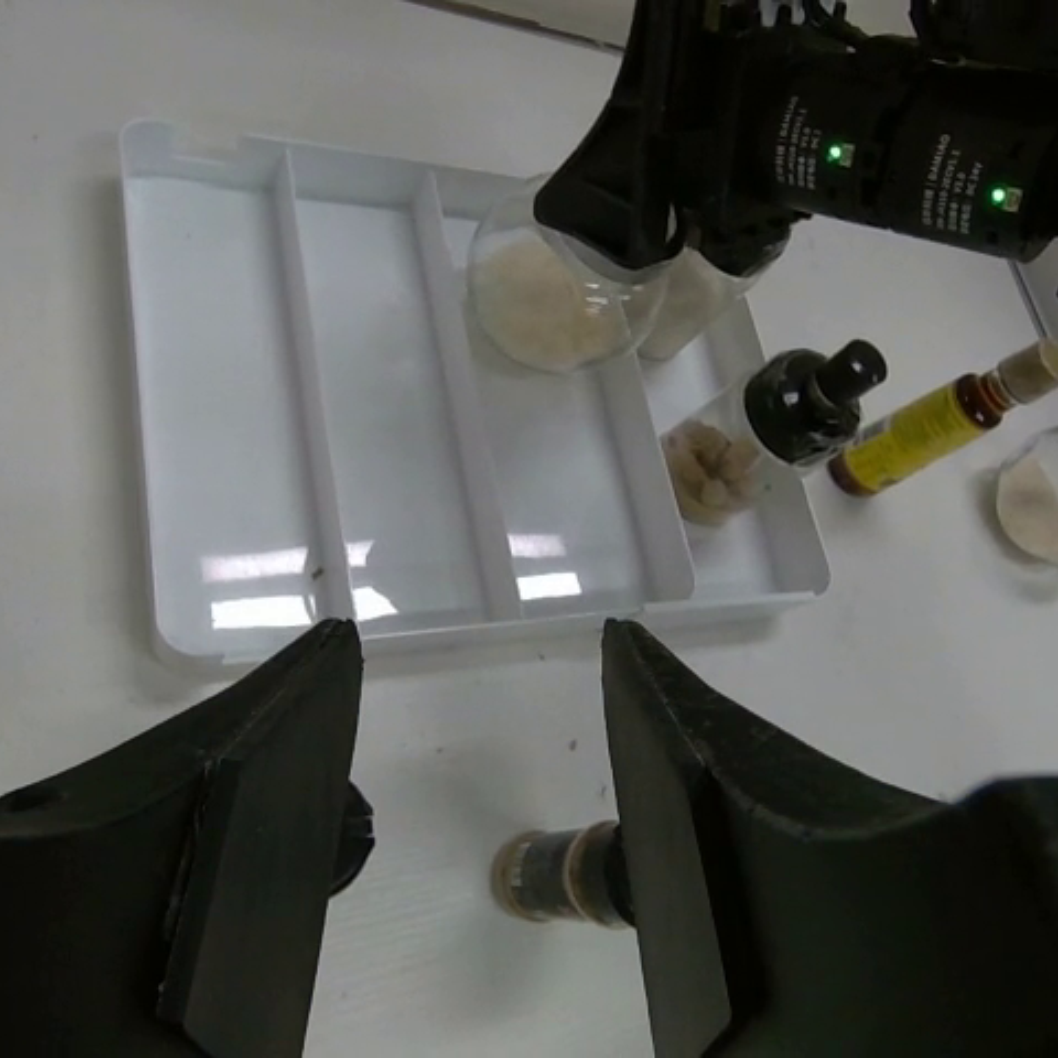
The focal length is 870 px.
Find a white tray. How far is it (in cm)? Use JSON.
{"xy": [353, 461], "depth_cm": 43.0}
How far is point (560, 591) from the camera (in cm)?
45.6
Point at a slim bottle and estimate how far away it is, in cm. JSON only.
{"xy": [931, 428], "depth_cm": 52.3}
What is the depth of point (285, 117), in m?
0.489
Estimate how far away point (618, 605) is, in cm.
46.8
